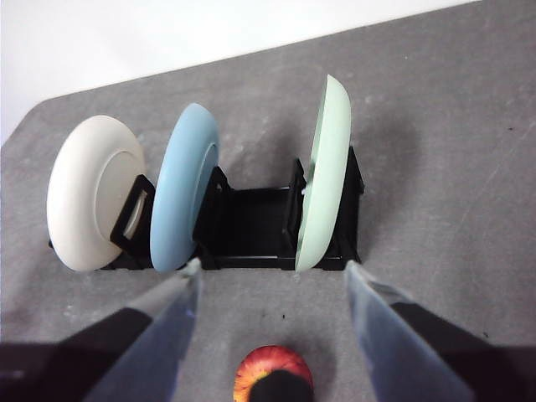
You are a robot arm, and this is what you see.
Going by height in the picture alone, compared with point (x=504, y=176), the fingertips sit lower.
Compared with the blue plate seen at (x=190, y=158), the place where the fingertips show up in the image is lower.
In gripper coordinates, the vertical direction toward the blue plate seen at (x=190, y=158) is down.
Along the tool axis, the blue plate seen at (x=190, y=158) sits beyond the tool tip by 236 millimetres.
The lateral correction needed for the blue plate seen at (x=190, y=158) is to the left.
